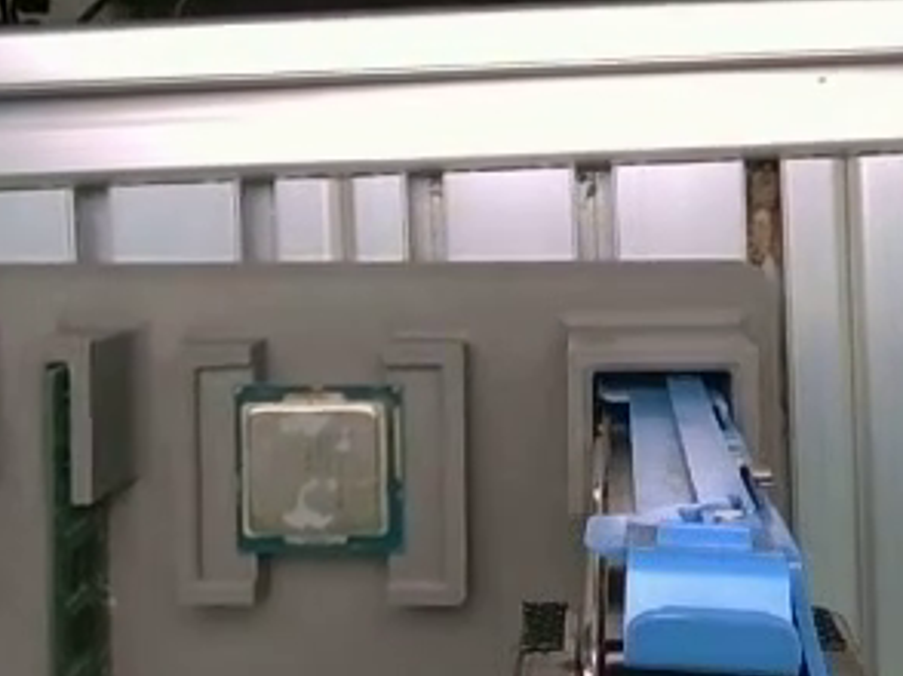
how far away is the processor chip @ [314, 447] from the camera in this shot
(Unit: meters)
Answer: 0.269
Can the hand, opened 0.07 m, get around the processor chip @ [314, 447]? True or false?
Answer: True
